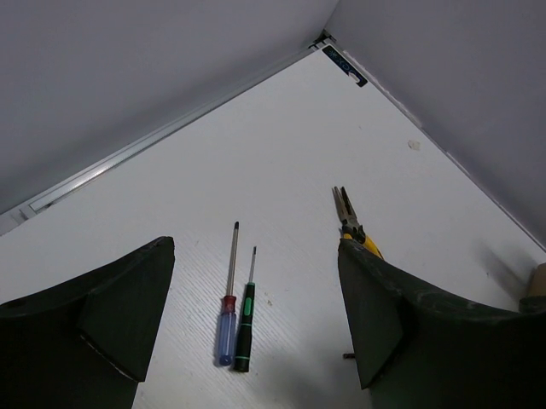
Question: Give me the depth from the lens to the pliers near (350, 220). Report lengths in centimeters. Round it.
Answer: The depth is 50 centimeters.

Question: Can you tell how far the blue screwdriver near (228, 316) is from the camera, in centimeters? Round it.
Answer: Maybe 37 centimeters.

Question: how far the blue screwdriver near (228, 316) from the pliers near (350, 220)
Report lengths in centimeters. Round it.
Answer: ~23 centimeters

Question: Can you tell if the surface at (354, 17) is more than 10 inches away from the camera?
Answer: yes

